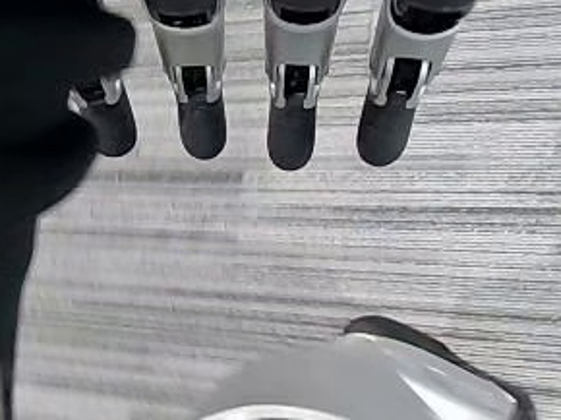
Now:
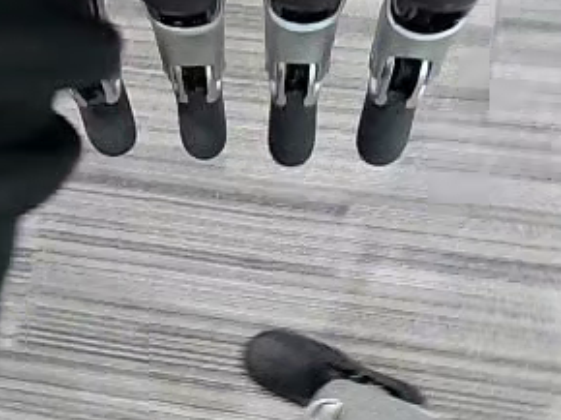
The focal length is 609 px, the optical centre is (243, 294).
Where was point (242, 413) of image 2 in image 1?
[160, 370]
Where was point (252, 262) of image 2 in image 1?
[165, 234]
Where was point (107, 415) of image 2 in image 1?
[59, 376]
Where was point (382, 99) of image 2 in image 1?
on the gripper
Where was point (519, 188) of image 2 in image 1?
hidden
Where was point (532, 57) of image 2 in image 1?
out of view
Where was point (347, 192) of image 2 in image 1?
[243, 160]
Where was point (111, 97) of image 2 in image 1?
on the gripper
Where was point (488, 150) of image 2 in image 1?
hidden
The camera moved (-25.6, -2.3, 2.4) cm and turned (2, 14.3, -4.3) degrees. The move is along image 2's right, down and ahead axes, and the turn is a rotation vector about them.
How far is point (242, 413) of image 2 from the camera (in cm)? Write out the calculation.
Match in image 1: (160, 370)
Lens distortion: small
With the camera's turn undone = (160, 370) rotated by (-2, -14.3, 4.3) degrees = (-11, 385)
Shift in x = -11 - 242 = -253 px
Pixels from centre = -11 - 243 = -254 px
Depth = (focal length · move right - pixels from centre · move ahead) / shift = (609 · (-25.6) - (-254) · 2.4) / (-253) = (-15590.4 - (-609.6)) / (-253) = -14980.8 / (-253) = 59.2 cm
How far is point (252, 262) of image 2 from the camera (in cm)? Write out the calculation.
Match in image 1: (165, 234)
Lens distortion: small
With the camera's turn undone = (165, 234) rotated by (-2, -14.3, 4.3) degrees = (7, 240)
Shift in x = 7 - 252 = -245 px
Pixels from centre = 7 - 243 = -236 px
Depth = (focal length · move right - pixels from centre · move ahead) / shift = (609 · (-25.6) - (-236) · 2.4) / (-245) = (-15590.4 - (-566.4)) / (-245) = -15024 / (-245) = 61.3 cm
